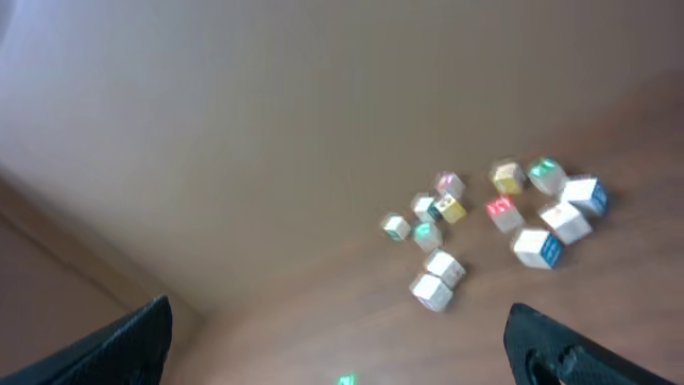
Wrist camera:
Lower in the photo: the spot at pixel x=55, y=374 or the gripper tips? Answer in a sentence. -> In the photo, the spot at pixel x=55, y=374 appears lower than the gripper tips.
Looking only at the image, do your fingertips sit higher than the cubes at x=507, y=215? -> No.
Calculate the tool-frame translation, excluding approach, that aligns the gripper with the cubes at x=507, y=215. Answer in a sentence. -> You'd move 21.2 centimetres to the right and 13.9 centimetres down.
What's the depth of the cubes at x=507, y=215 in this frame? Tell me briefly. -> Roughly 43.9 centimetres from the viewpoint.
